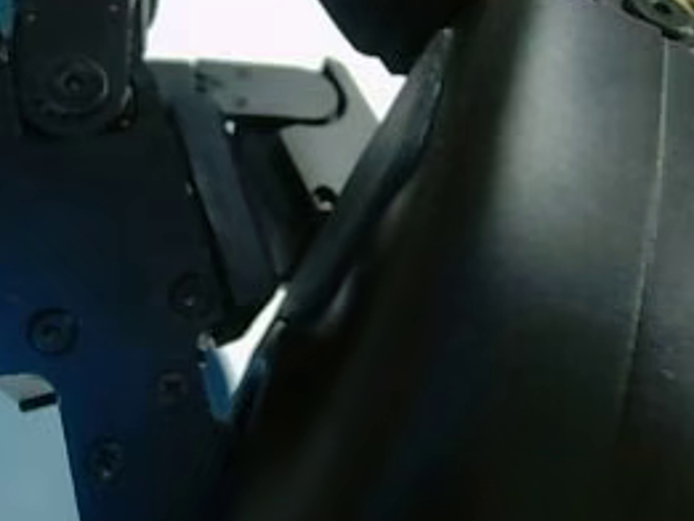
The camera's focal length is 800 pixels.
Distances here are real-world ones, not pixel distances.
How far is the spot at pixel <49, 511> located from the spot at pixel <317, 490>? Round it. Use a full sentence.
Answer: The spot at pixel <317, 490> lies at a distance from the spot at pixel <49, 511> of about 20 centimetres.
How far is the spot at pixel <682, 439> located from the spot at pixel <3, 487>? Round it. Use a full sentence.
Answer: The spot at pixel <3, 487> lies at a distance from the spot at pixel <682, 439> of about 21 centimetres.
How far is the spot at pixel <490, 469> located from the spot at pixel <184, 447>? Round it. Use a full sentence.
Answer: The spot at pixel <184, 447> lies at a distance from the spot at pixel <490, 469> of about 3 centimetres.
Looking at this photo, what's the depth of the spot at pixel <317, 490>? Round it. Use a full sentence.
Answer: Looking through the camera, the spot at pixel <317, 490> is about 6 centimetres away.
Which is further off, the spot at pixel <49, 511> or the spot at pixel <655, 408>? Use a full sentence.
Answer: Checking the spot at pixel <49, 511> against the spot at pixel <655, 408>, the farther from the camera turns out to be the spot at pixel <49, 511>.
